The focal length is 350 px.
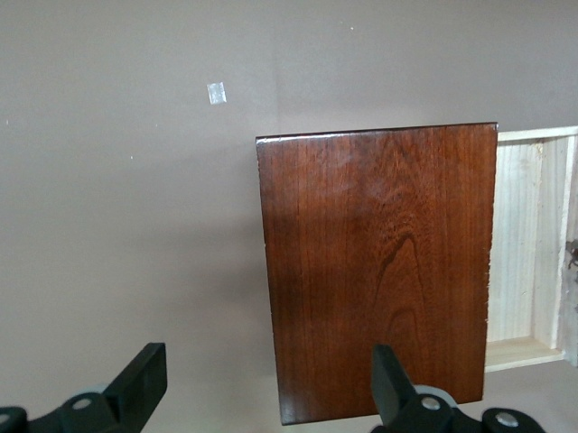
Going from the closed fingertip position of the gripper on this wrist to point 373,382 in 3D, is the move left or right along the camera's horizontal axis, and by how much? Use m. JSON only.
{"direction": "right", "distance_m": 0.044}

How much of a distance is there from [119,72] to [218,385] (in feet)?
1.80

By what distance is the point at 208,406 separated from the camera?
641 mm

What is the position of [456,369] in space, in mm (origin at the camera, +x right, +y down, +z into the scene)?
(201, 182, 425)

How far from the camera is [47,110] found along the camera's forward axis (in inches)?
20.52

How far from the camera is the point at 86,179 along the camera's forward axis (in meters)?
0.55

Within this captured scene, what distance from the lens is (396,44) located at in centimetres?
54.1

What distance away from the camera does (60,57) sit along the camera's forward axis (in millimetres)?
508

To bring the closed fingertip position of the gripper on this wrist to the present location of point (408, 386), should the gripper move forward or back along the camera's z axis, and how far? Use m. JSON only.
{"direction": "back", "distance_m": 0.049}

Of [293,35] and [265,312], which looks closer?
[293,35]

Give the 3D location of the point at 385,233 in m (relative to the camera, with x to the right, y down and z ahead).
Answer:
(0.102, 0.014, 0.381)

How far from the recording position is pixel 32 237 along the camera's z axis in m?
0.56

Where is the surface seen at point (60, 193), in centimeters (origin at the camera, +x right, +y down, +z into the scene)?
(-36.4, -4.2, 54.7)

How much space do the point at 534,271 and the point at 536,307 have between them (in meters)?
0.05

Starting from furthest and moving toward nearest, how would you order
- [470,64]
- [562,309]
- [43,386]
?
[43,386]
[470,64]
[562,309]

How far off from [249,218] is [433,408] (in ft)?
1.62

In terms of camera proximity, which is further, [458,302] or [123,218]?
[123,218]

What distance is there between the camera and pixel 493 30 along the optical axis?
1.798 ft

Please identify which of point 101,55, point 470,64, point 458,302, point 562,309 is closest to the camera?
point 458,302

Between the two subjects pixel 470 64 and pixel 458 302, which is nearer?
pixel 458 302

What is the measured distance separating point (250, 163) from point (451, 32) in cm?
37.7

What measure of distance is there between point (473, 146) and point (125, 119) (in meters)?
0.48

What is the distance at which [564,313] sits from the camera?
0.48 metres

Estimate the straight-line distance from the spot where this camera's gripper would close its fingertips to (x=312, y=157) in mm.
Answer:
233

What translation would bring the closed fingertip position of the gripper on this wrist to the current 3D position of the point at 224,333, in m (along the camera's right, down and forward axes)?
(-0.108, 0.137, 0.450)

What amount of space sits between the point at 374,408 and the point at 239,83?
489mm

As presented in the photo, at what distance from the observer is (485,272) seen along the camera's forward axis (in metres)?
0.40
